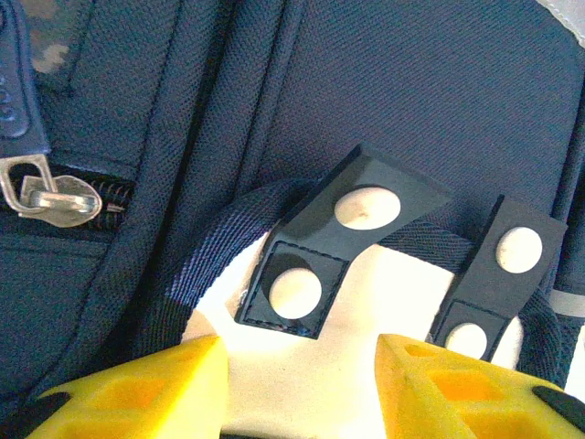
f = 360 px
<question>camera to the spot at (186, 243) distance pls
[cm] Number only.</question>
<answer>8.4</answer>
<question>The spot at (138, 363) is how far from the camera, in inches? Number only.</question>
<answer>2.9</answer>
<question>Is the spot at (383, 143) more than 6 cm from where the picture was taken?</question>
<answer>Yes</answer>
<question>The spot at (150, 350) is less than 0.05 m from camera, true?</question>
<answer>No</answer>
